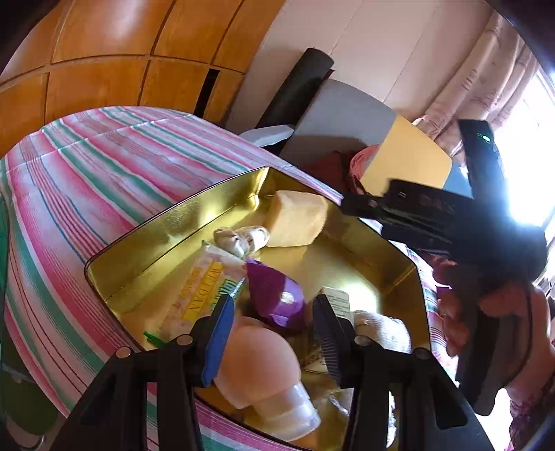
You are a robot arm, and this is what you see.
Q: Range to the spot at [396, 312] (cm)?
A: 24.8 centimeters.
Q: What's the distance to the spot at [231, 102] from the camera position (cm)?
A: 109.5 centimeters.
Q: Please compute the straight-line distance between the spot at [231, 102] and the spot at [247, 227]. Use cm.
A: 124.4 centimeters.
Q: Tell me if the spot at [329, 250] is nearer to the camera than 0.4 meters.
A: Yes.
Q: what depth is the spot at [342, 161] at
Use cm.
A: 73.7 centimeters.
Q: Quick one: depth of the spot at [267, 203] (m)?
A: 0.312 meters.
